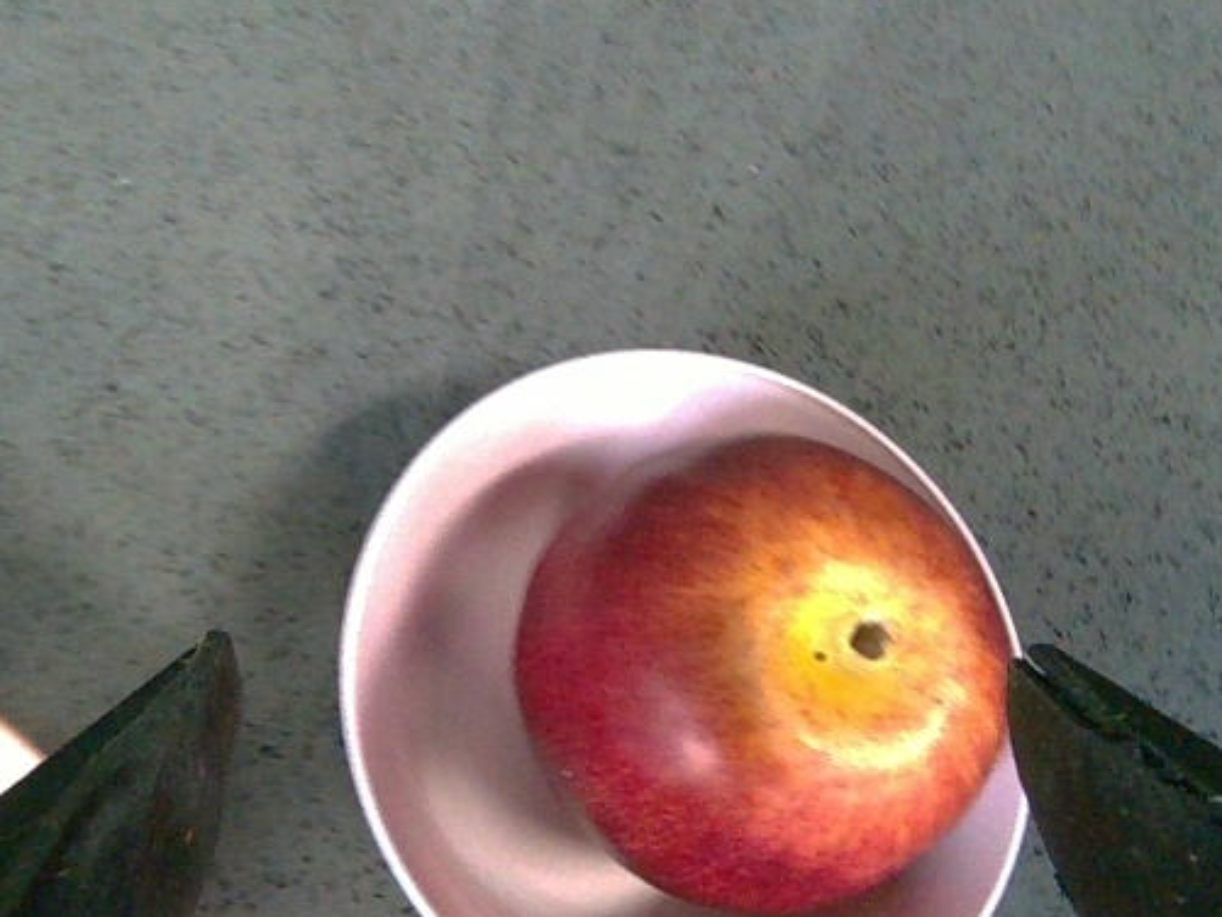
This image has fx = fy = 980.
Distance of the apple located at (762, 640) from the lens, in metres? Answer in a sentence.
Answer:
In this image, the depth of the apple located at (762, 640) is roughly 0.135 metres.
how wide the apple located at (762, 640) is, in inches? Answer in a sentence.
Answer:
The span of the apple located at (762, 640) from edge to edge is 2.8 inches.
